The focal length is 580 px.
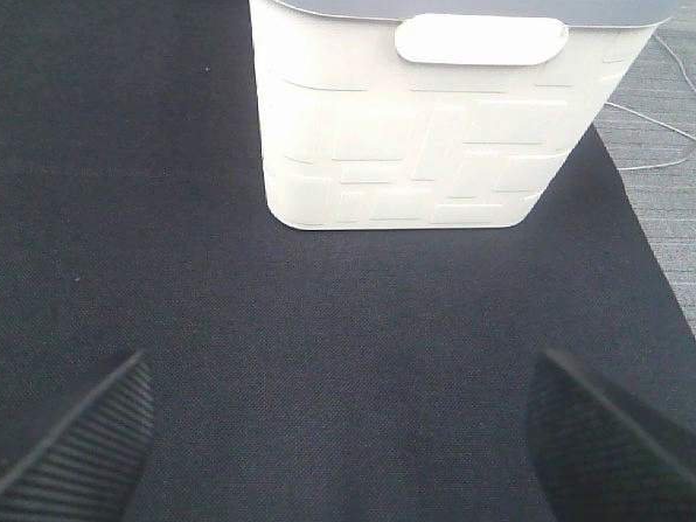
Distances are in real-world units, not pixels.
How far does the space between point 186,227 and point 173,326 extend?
0.266 ft

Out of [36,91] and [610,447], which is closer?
[610,447]

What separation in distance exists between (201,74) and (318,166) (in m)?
0.21

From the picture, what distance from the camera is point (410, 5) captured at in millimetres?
279

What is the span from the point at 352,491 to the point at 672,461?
0.888ft

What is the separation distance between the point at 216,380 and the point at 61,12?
410 millimetres

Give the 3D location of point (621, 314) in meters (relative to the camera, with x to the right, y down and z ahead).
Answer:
(0.197, 0.038, 0.427)

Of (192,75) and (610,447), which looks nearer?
(610,447)

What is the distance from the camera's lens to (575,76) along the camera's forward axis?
33.5 cm

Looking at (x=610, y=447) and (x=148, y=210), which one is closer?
(x=610, y=447)

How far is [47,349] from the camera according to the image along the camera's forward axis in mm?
357

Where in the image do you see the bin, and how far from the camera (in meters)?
(435, 132), 0.360 meters

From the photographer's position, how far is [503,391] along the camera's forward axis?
380 millimetres

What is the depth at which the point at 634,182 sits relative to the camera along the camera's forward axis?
1590mm

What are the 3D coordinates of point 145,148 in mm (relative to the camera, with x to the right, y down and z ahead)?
(-161, -89, 462)

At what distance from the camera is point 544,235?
462 mm

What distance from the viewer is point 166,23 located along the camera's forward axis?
0.56 meters

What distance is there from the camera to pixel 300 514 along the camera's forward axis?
323 mm
